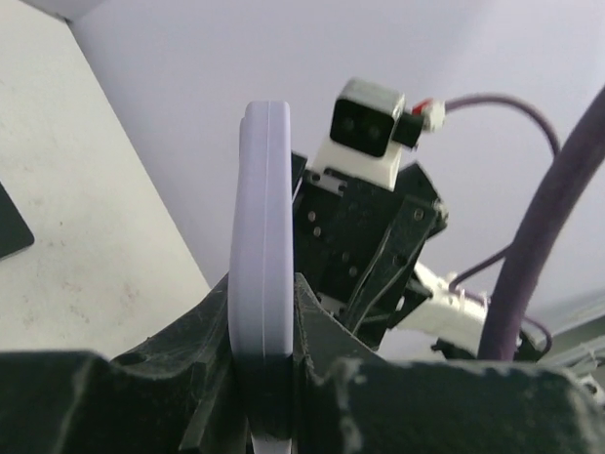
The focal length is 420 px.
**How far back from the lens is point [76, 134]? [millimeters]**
624 mm

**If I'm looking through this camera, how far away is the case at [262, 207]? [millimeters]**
93 mm

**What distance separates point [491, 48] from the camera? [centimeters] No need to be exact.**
80 cm

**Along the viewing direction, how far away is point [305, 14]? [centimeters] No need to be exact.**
80 cm

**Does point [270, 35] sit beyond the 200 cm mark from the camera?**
nope

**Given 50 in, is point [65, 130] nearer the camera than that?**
yep

